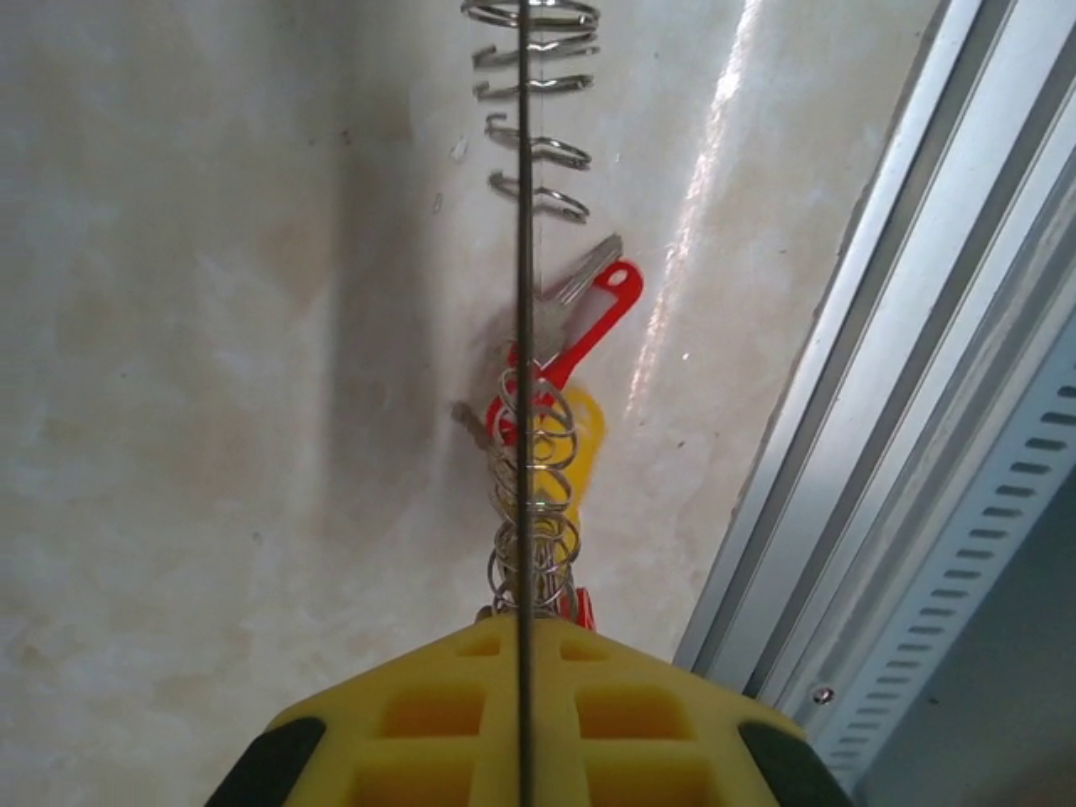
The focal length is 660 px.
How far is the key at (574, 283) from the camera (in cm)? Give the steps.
Physical size ≈ 3.8 cm
Opposite edges: (535, 346), (600, 242)
Size in the image = √((600 − 535)² + (346 − 242)²) = 123 px
Distance = focal length × physical size / size in the image = 660 × 3.8 / 123 = 20.4 cm
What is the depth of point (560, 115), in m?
0.181
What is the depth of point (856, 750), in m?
0.336
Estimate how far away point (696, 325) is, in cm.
21.5
